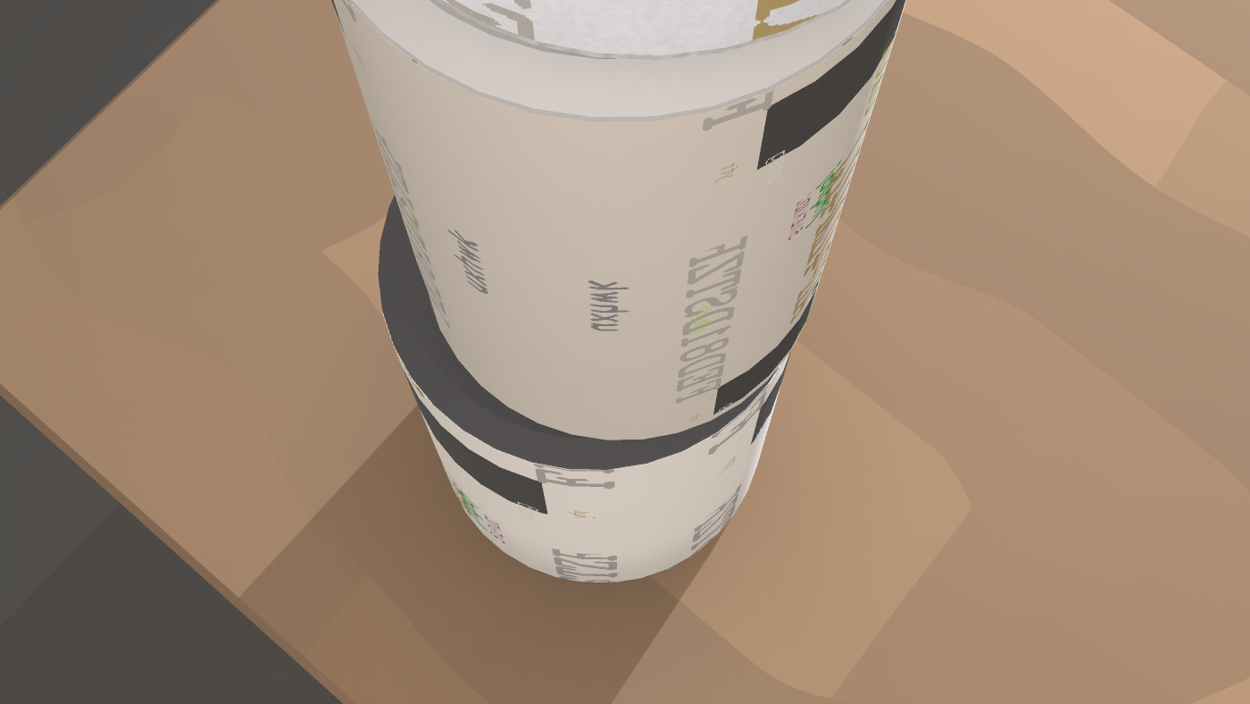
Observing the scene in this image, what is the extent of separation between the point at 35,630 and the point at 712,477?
107.9 cm

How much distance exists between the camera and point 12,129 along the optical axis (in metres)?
1.393

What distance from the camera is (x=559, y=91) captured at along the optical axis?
0.155 meters

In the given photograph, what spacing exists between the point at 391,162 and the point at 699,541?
176 millimetres

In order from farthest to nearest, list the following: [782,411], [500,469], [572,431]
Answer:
[782,411] > [500,469] > [572,431]

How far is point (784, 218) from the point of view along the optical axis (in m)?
0.194

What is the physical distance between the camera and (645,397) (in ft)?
0.791

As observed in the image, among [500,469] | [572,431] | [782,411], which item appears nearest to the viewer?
[572,431]

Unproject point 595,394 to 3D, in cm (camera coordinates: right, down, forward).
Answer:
(-0.4, 0.6, 24.0)

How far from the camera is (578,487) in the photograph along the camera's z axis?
0.282m

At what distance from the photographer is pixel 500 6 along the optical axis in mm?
144

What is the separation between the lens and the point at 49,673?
1.246m

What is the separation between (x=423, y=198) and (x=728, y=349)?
55 millimetres

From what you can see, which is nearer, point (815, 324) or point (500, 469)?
point (500, 469)

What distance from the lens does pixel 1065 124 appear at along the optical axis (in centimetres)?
40.8

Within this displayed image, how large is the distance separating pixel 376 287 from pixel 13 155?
1.102 metres

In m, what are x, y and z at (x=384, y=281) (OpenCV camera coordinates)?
(-0.041, -0.012, 0.280)

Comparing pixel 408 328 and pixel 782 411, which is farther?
pixel 782 411

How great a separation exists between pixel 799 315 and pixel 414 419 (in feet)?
0.511

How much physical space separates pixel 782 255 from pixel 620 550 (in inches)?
5.46

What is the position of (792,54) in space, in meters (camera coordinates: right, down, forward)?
(0.016, -0.028, 0.156)

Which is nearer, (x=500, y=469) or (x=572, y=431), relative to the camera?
(x=572, y=431)

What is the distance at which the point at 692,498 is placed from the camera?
31.1 cm
